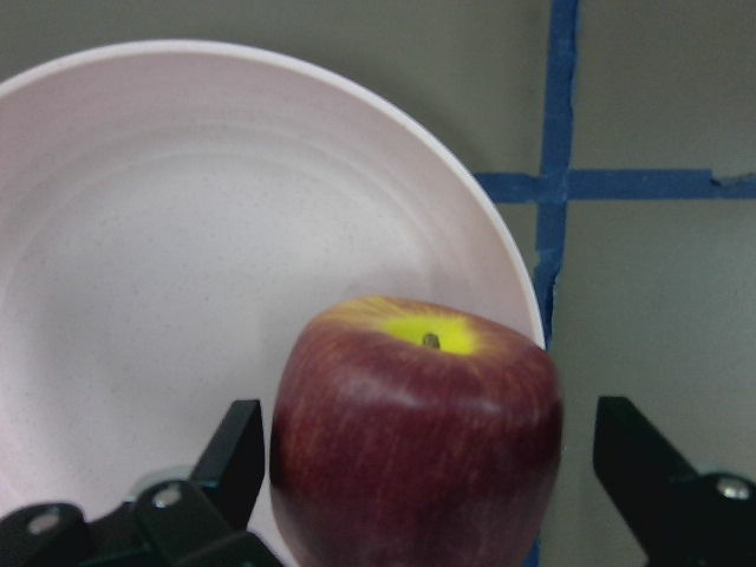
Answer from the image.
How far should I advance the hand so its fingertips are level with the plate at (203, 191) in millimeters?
about 17 mm

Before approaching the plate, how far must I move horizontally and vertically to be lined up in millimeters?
left 67 mm, then up 63 mm

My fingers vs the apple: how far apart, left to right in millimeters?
left 5 mm

